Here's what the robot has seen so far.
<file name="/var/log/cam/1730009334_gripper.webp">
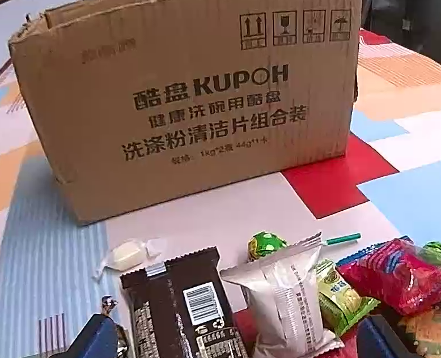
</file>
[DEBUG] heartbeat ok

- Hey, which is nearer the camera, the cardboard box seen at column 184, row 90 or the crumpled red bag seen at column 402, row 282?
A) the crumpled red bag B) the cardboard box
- A)
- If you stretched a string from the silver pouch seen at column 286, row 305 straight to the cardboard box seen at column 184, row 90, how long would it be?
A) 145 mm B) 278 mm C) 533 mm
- A)
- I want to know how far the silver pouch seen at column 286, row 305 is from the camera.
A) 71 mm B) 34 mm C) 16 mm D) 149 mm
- D)
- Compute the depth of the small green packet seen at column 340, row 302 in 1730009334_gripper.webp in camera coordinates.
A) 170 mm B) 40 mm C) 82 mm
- A)
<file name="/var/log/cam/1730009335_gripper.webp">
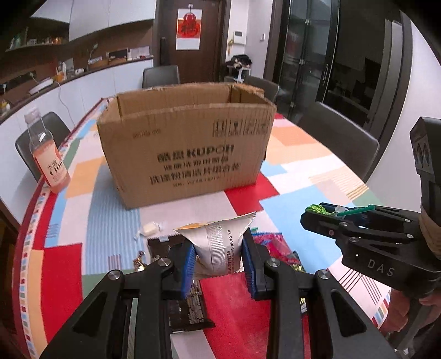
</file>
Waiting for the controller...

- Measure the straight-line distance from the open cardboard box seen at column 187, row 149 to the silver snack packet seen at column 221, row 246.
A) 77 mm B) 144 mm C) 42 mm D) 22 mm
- B)
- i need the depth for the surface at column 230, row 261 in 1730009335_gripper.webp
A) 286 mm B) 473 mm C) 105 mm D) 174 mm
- C)
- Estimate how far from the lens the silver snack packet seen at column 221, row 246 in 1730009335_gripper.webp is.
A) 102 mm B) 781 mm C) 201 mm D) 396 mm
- A)
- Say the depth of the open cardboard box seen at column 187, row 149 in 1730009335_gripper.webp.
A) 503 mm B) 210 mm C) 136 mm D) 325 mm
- B)
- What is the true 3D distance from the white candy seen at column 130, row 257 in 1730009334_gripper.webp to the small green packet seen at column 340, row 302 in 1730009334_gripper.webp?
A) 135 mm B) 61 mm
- A)
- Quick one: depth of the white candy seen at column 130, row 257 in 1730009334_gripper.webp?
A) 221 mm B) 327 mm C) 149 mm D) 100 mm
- A)
